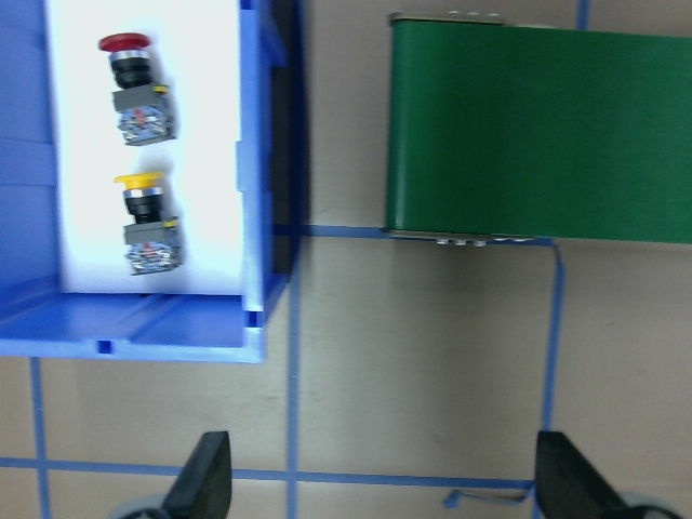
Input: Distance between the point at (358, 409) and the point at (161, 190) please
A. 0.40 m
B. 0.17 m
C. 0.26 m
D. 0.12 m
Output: C
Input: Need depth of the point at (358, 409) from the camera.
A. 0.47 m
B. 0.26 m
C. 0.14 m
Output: A
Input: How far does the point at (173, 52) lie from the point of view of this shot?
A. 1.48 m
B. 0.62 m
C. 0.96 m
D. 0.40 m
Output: D
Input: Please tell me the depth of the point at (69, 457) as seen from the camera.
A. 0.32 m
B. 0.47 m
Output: B
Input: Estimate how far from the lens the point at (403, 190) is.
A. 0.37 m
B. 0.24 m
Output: A
